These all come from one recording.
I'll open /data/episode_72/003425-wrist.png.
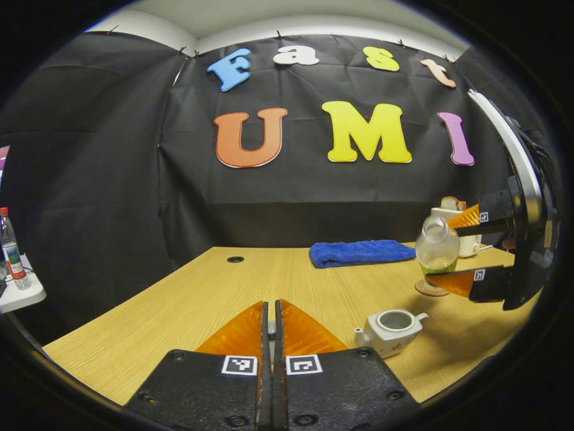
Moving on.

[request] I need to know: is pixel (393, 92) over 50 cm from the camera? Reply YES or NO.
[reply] YES
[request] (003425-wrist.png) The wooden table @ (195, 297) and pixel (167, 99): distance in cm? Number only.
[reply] 96.2
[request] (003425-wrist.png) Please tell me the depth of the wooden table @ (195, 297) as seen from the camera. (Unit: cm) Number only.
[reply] 31.9
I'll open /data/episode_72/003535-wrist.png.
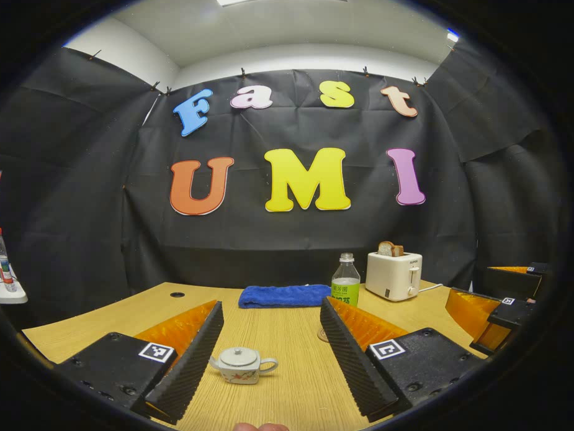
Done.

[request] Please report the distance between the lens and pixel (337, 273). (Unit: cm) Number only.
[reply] 34.9
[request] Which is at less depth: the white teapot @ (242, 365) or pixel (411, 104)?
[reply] white teapot @ (242, 365)
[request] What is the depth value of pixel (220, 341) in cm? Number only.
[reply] 31.0
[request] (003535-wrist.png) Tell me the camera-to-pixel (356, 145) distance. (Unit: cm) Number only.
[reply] 77.9
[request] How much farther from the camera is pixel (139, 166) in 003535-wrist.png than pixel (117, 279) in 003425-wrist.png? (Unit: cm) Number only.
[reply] 26.7
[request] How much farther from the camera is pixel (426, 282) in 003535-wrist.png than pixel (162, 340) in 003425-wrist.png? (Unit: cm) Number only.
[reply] 40.2
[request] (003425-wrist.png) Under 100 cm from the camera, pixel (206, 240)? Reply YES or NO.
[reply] YES
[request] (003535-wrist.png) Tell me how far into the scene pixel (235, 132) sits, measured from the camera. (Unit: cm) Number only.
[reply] 81.9
